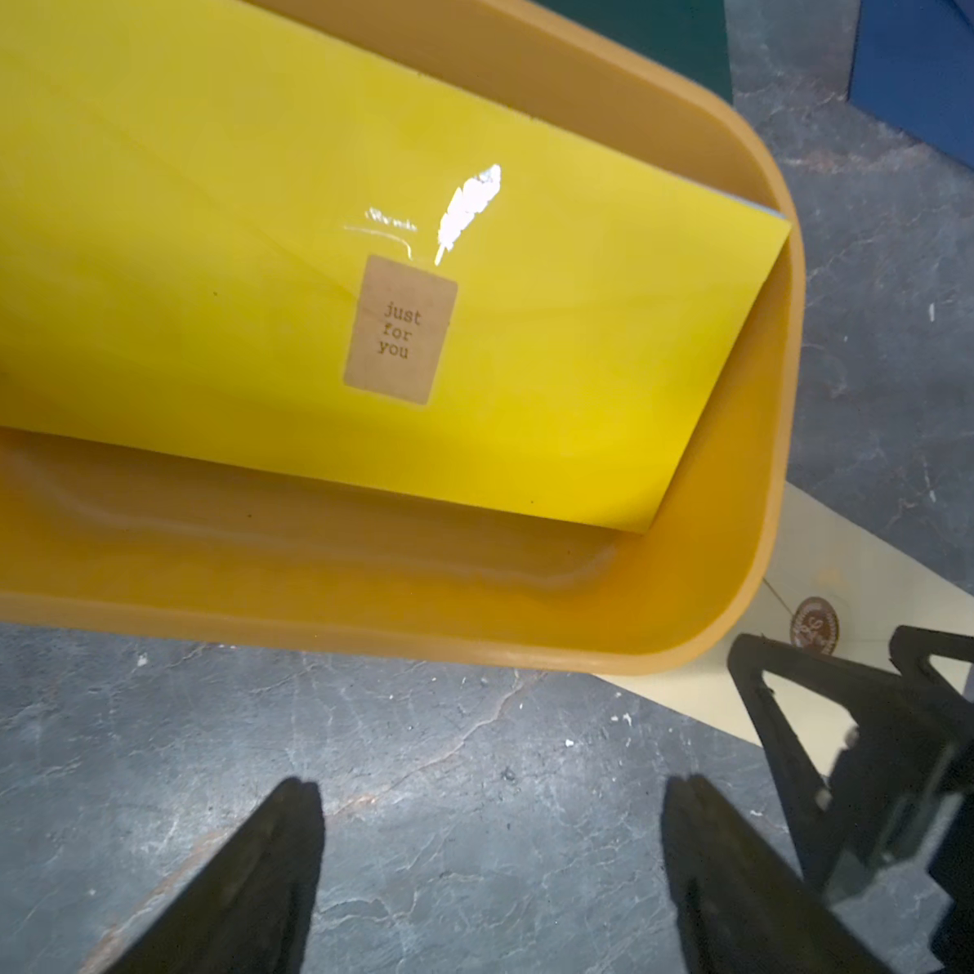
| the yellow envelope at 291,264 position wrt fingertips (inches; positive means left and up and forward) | (2.1, 2.8, 3.7) |
